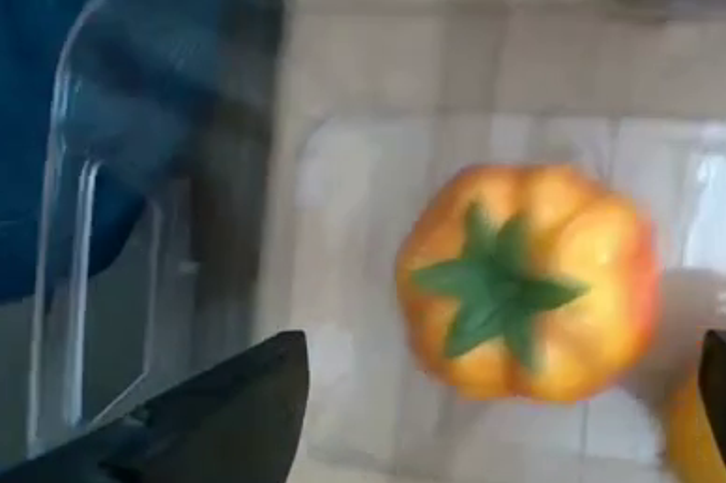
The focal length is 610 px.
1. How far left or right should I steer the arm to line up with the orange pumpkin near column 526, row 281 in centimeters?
right 1.0
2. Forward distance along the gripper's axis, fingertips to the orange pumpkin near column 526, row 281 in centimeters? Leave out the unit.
6.5
